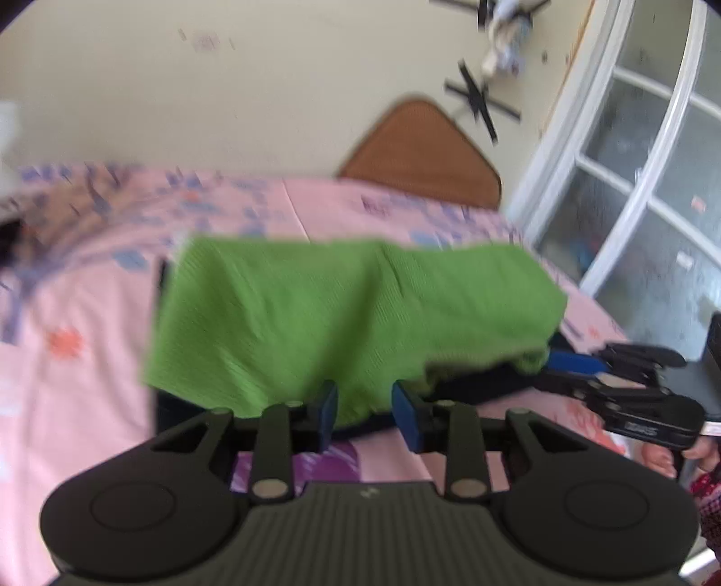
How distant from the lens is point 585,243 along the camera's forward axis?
66.9cm

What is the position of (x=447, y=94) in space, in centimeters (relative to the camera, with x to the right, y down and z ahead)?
(14.7, -40.3, 52.2)

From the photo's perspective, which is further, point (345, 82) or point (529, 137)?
point (529, 137)

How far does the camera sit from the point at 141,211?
12.78 inches

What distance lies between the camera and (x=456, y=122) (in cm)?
56.9

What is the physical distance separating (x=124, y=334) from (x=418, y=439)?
0.212m

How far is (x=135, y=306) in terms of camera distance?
0.214m

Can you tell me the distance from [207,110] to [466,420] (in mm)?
516

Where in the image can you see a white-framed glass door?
[639,171]

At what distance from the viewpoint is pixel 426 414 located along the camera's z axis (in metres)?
0.103

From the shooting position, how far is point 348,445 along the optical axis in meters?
0.191

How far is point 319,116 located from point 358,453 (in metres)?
0.491

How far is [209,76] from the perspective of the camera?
354 mm

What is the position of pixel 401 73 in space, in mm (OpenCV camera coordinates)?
(55, -401, 464)

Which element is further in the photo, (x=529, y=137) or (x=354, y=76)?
(x=529, y=137)

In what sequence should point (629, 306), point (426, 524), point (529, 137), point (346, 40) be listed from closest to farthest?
1. point (426, 524)
2. point (346, 40)
3. point (629, 306)
4. point (529, 137)

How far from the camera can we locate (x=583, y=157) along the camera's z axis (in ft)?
2.066
